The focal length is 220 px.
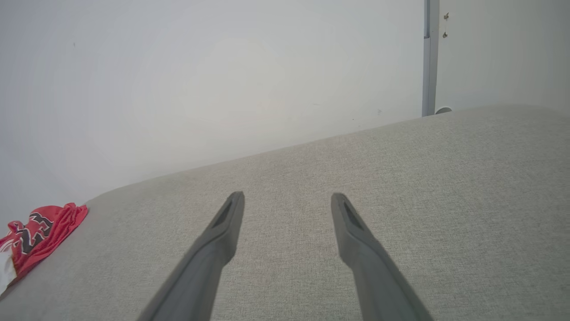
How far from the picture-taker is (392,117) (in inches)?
21.61

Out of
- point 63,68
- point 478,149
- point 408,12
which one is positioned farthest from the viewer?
point 63,68

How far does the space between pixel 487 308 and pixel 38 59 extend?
92.3cm

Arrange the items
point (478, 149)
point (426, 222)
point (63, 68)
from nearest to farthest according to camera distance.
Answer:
1. point (426, 222)
2. point (478, 149)
3. point (63, 68)

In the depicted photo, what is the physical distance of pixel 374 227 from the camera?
0.231 metres

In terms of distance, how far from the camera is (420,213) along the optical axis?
226 millimetres

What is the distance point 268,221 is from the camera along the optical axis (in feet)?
0.919

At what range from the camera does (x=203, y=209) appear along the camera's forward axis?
345 millimetres

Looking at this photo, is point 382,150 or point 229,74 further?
point 229,74

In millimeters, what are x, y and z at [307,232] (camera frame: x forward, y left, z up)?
(250, -25, -82)

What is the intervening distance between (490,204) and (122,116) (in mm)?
767

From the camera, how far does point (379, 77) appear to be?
0.502m

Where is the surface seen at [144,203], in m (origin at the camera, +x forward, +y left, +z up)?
(0.436, 0.278, -0.086)

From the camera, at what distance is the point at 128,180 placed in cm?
72.8

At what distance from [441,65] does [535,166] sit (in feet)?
1.293

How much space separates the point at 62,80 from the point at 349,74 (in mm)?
724

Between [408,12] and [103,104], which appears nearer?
[408,12]

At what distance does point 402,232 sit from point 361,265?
0.572 ft

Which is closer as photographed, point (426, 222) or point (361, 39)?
point (426, 222)

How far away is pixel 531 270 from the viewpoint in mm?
160

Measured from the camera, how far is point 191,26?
1.536 ft

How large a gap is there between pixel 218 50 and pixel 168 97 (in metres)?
0.183

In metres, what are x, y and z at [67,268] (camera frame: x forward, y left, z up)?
(0.354, 0.364, -0.181)
